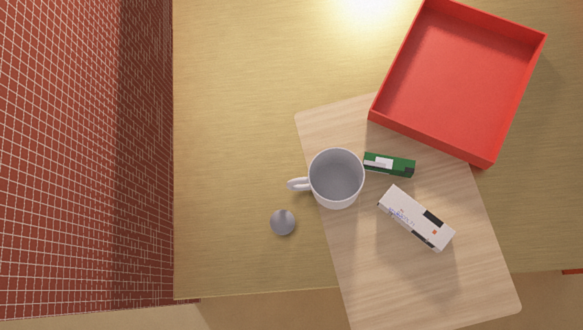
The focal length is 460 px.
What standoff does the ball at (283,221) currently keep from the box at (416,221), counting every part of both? 131 millimetres.
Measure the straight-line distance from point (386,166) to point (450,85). 189 millimetres.
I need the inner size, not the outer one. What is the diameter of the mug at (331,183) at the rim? 79 millimetres.
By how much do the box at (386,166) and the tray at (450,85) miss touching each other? 42 millimetres.
